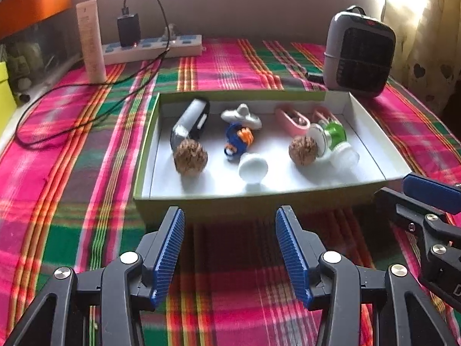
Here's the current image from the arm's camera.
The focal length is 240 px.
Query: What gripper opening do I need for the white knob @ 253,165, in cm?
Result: 2.6 cm.
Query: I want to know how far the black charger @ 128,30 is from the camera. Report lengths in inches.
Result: 15.8 in.
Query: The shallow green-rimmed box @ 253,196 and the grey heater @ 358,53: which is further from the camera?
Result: The grey heater.
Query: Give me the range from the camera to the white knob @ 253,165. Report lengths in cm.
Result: 19.1 cm.
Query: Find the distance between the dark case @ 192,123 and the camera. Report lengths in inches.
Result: 8.8 in.
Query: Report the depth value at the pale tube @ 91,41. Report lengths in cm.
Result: 29.8 cm.
